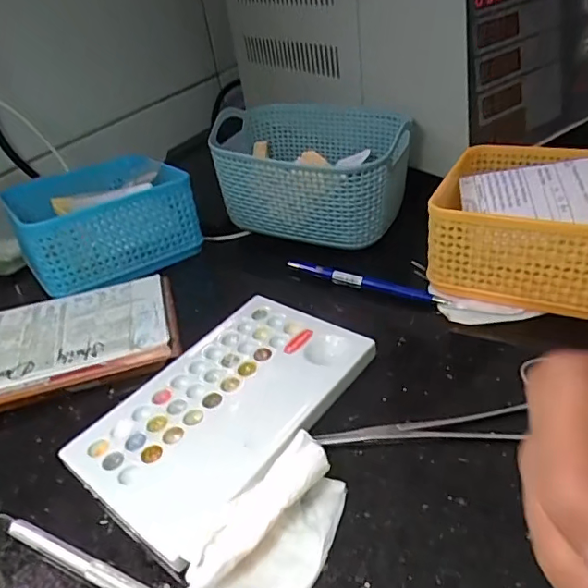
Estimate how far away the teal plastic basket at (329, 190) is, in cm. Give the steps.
Endpoints: (209, 147), (411, 147)
Actual size ≈ 18.2 cm
Size in the image = 411 − 209 = 202 px
Focal length ≈ 520 px
Distance = focal length × actual size ÷ size in the image = 520 × 18.2 ÷ 202 = 46.9 cm
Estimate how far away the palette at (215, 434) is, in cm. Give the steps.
Endpoints: (316, 318), (124, 531)
Actual size ≈ 15.5 cm
Size in the image = √((316 − 124)² + (531 − 318)²) = 287 px
Distance = focal length × actual size ÷ size in the image = 520 × 15.5 ÷ 287 = 28.1 cm
